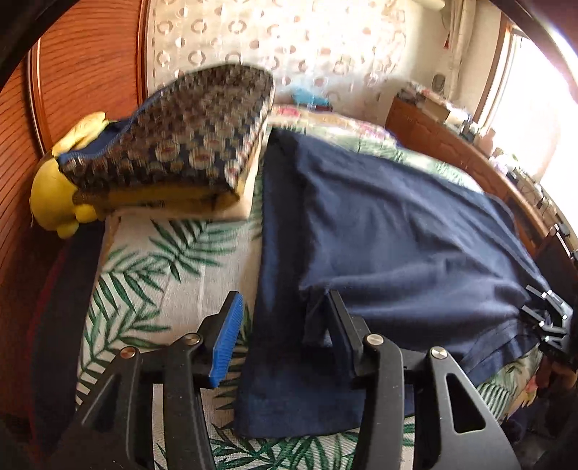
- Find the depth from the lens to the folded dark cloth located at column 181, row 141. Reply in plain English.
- The folded dark cloth located at column 181, row 141 lies at roughly 0.119m from the camera.
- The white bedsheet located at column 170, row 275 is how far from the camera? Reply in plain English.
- Measured from the camera, the white bedsheet located at column 170, row 275 is 0.132m away.
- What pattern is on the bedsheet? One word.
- Leaves
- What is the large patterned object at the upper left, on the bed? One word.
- Pillow
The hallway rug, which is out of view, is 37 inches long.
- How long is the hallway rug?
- 37 inches
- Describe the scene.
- A dark navy cloth is spread over a bed with a leaf-print sheet, and a patterned pillow lies at the upper left. Black gripper fingers reach in from the bottom, and a yellow plush-like object sits at the left edge. Behind the bed are a light patterned curtain or wall and a wooden ledge with small items on it.
